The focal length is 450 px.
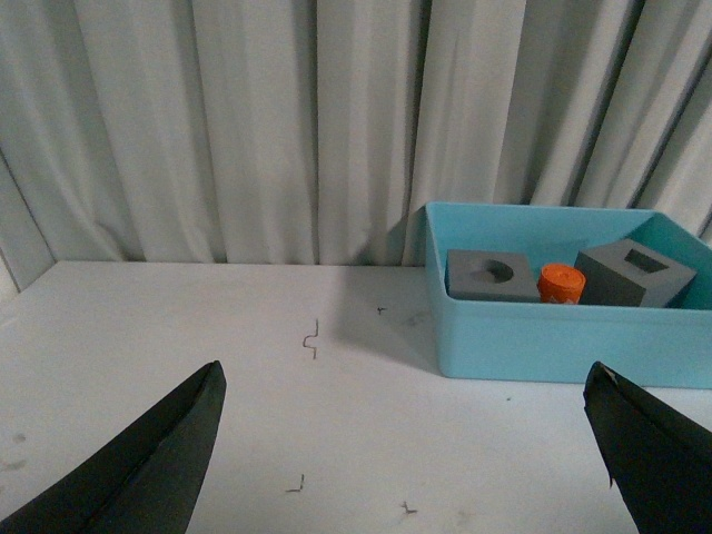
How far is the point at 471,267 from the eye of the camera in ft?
1.63

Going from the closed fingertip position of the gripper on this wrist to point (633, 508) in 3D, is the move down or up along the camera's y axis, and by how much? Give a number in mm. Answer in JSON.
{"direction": "down", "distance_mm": 24}

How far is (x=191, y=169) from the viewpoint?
0.57 m

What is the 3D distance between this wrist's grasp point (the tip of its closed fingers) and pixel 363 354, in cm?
40.2

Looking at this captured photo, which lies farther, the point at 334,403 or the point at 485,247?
the point at 485,247

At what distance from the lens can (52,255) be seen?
0.65 meters

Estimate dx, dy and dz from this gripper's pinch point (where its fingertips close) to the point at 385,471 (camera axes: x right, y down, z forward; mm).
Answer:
(16, 146, 273)

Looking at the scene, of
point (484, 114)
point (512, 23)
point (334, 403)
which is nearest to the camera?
point (334, 403)

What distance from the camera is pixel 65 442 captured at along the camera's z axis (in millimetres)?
395

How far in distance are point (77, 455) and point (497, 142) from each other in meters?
0.55

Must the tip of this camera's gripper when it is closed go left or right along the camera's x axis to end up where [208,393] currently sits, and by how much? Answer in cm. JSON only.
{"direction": "left", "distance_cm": 3.9}

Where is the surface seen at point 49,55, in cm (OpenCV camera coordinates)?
(-34.6, -24.7, 49.8)

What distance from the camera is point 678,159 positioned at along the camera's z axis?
558 mm

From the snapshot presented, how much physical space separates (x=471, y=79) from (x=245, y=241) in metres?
0.36

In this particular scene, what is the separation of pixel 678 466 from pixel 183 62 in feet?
1.86

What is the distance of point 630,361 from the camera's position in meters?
0.44

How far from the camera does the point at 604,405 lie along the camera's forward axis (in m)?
0.09

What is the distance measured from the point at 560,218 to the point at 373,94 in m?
0.30

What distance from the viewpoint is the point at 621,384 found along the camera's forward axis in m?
0.09

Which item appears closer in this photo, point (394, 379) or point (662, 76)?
point (394, 379)

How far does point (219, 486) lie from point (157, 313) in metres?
0.27

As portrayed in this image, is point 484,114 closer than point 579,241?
Yes

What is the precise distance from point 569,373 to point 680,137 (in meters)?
0.35

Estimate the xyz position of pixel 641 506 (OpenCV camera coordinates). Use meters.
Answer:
(0.054, 0.044, 0.083)

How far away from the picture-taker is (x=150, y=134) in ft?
1.75

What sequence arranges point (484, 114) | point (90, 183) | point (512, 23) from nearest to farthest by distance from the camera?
point (512, 23)
point (484, 114)
point (90, 183)

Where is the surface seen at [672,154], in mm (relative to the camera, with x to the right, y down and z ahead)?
(405, -152, 562)
